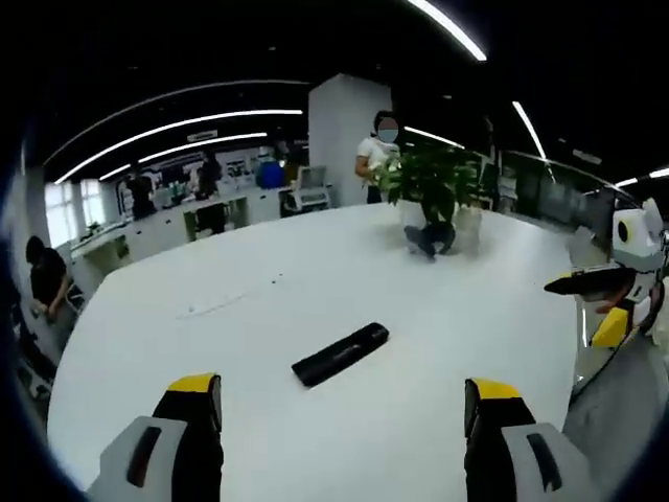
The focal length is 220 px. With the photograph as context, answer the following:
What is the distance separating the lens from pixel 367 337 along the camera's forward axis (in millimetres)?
312

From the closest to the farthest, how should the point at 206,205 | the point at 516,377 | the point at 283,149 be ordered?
the point at 516,377
the point at 206,205
the point at 283,149

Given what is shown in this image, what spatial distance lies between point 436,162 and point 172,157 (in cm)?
488.8

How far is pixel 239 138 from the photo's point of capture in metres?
3.703

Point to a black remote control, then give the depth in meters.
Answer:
(340, 354), 0.285 meters

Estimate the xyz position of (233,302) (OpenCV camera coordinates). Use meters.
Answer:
(-0.228, 0.072, 0.409)

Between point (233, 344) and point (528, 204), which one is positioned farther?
point (528, 204)

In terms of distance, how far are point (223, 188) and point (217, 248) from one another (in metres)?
2.284

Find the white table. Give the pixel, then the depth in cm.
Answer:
(251,314), 38.0 cm

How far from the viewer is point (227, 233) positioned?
2.797 feet

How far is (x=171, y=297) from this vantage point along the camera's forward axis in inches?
16.35

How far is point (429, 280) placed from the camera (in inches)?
18.81

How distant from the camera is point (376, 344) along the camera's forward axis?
30.9cm

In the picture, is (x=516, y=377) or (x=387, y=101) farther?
(x=387, y=101)

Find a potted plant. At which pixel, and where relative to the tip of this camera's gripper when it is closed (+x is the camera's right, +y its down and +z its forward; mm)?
(434, 183), offset (260, -292, 444)

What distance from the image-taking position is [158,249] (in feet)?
5.464

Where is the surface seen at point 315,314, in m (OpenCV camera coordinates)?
(-0.053, 0.082, 0.383)

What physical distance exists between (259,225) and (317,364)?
2.648 feet

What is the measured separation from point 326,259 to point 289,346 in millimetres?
310

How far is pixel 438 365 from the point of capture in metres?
0.269
